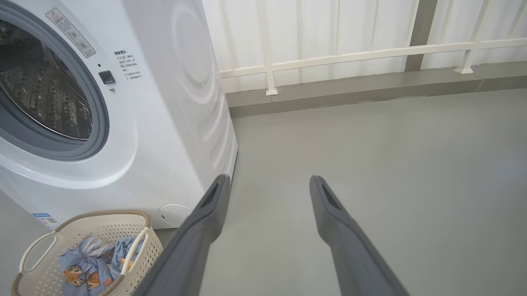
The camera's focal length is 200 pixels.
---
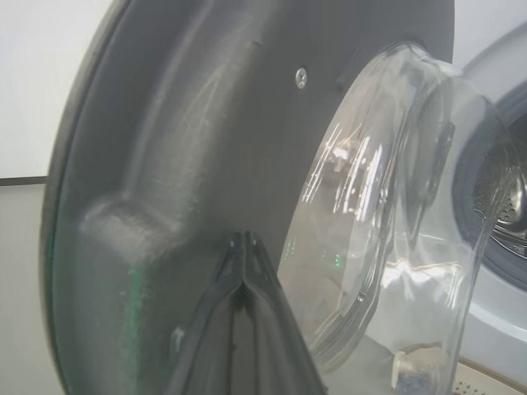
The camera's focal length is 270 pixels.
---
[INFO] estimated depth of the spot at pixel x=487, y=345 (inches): 18
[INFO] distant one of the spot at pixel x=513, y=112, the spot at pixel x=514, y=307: spot at pixel x=514, y=307
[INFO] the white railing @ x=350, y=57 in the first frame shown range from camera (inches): 41
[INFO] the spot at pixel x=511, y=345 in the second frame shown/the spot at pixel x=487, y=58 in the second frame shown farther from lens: spot at pixel x=511, y=345 in the second frame shown
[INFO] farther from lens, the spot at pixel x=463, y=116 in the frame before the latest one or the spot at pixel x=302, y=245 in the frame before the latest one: spot at pixel x=463, y=116 in the frame before the latest one
